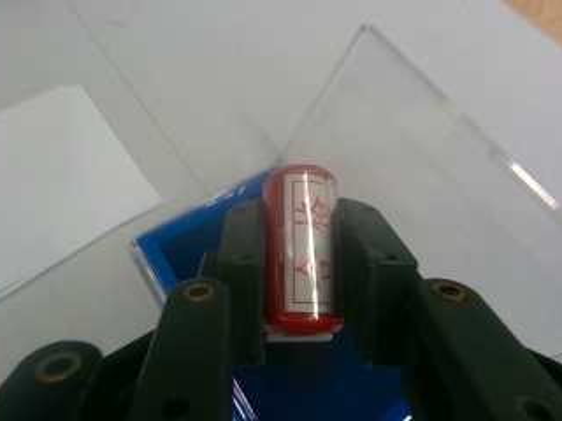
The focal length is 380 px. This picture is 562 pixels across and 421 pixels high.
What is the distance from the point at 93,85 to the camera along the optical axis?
0.770ft

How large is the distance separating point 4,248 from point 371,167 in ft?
0.664

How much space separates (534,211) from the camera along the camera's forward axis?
233 mm

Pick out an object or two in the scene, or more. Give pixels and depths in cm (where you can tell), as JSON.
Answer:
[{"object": "red stamp", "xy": [301, 249], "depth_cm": 9.2}, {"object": "clear lid", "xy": [457, 220]}]

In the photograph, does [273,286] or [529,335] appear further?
[529,335]

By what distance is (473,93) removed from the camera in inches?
10.70

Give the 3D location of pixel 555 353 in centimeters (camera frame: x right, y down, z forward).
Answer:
(13.9, 7.2, 19.7)

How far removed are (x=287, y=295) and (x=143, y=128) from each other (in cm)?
17.4

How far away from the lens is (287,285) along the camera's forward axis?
0.089 m

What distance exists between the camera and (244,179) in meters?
0.217

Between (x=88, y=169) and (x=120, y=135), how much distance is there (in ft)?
0.090

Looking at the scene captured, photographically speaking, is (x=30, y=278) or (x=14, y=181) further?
(x=14, y=181)

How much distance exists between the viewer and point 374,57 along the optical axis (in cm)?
16.6

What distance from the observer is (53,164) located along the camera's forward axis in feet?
0.678

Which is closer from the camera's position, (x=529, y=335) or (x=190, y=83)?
(x=529, y=335)

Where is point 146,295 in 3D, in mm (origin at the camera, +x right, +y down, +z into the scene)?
(-65, 41, 183)

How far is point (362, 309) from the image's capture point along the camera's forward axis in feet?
0.264

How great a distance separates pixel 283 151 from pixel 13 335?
166 mm
